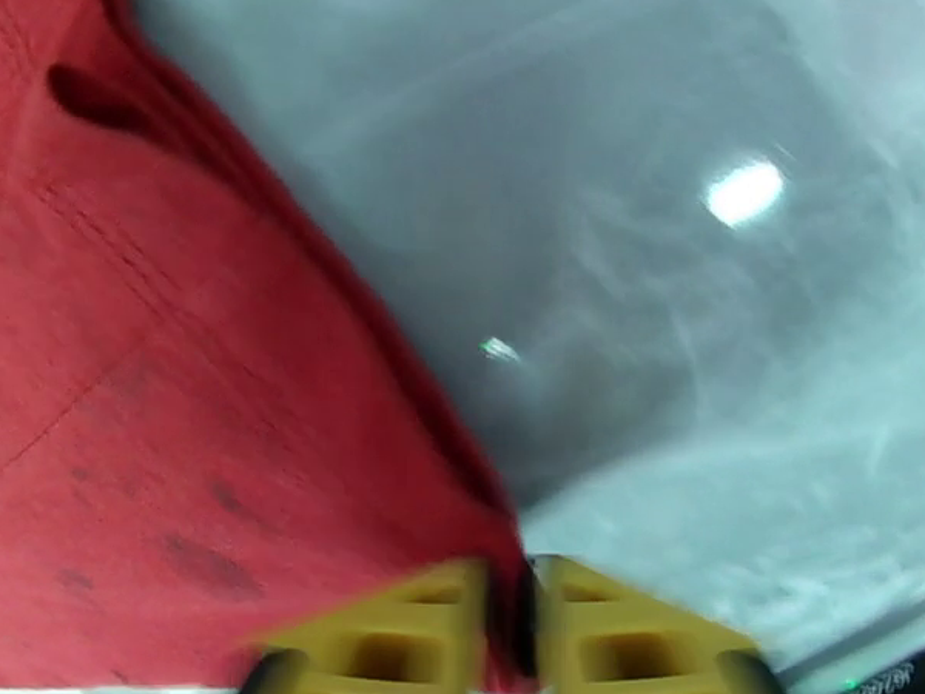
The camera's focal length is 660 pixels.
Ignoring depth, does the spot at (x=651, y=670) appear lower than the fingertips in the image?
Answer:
yes
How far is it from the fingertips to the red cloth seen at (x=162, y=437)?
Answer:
6.7 centimeters
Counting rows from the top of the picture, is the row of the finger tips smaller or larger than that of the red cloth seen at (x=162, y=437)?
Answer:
larger
